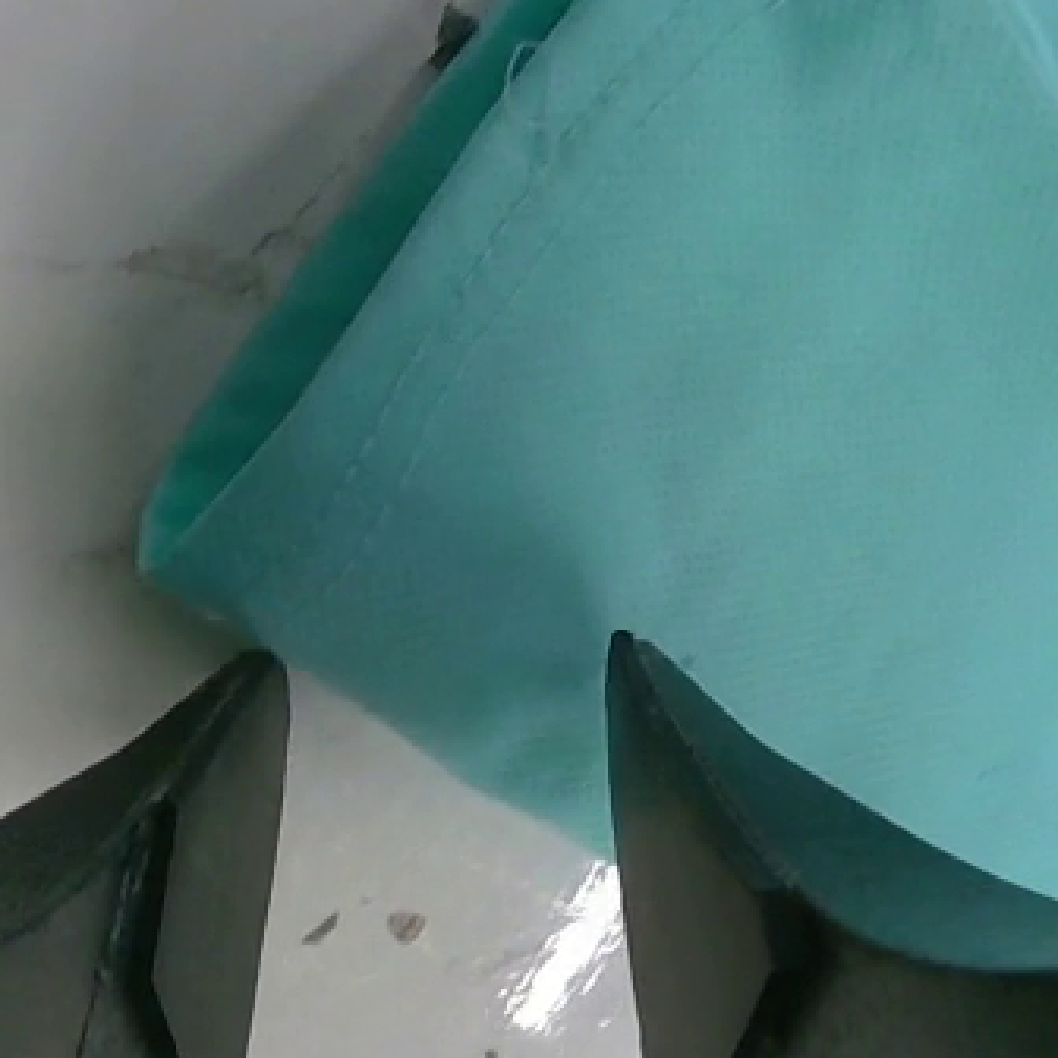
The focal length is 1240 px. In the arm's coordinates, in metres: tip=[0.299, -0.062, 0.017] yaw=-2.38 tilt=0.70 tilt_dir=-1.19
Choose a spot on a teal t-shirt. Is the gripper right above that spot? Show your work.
Teal t-shirt: pixel (908, 332)
Where the gripper would land: (426, 666)
Error right in the image ≈ 0.068 m
Error up in the image ≈ 0.039 m
Image right, in the arm's axes = (cos(yaw), sin(yaw)) = (cos(-2.38), sin(-2.38)) = (-0.724, -0.690)
Image up, in the arm's axes = (-sin(yaw), cos(yaw)) = (0.690, -0.724)
Move = error right * image right + error up * image up = 0.068 * (-0.724, -0.690) + 0.039 * (0.690, -0.724) = (-0.022, -0.075) m
Goal = tip + move = (0.299, -0.062) + (-0.022, -0.075) = (0.277, -0.137) m
Length of the move = sqrt((-0.022)^2 + (-0.075)^2) = 0.078 m
Lined up (within 0.02 m)? 0.078 >= 0.02, so no
